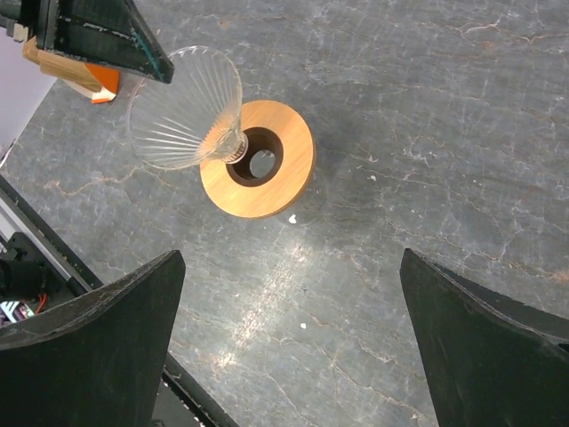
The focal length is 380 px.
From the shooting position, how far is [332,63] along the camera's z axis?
53.0 centimetres

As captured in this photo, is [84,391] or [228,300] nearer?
[84,391]

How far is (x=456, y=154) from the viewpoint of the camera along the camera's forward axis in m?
0.452

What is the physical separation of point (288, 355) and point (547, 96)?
0.433m

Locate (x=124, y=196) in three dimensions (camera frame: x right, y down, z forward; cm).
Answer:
(-25.2, -2.7, 61.0)

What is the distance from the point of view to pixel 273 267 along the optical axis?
0.503 m

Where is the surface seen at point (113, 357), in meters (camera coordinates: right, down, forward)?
(-0.041, 0.035, 0.093)

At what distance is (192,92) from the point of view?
1.012 feet

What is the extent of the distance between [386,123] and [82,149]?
50.6 cm

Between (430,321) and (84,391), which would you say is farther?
(430,321)

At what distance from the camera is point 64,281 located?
0.610m

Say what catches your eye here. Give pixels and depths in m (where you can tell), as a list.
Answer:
- wooden block (67, 67)
- wooden ring (285, 169)
- glass cone (180, 111)
- desk (453, 132): 0.457 m

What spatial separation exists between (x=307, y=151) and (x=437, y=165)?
7.52 inches

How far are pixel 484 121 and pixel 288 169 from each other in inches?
10.19

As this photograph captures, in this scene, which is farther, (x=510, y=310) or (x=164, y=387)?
(x=164, y=387)

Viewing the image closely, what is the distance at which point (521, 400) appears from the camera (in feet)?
0.230

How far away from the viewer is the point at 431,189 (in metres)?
0.453

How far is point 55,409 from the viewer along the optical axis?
0.072 meters
